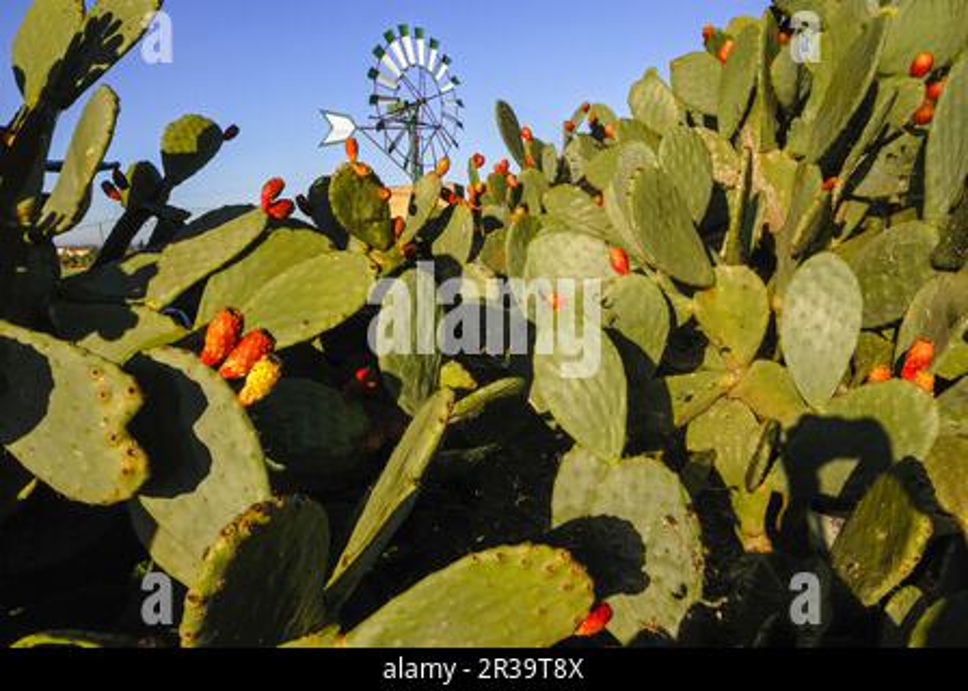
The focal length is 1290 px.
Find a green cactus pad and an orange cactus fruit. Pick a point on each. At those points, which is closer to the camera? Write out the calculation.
Green cactus pad: pixel (487, 603), depth ≈ 128.2 cm
Orange cactus fruit: pixel (223, 335), depth ≈ 154.5 cm
Compare the depths: 128.2 < 154.5
Answer: green cactus pad
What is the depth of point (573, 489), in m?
1.650
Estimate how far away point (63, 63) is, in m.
1.680
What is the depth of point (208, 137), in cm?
205.9
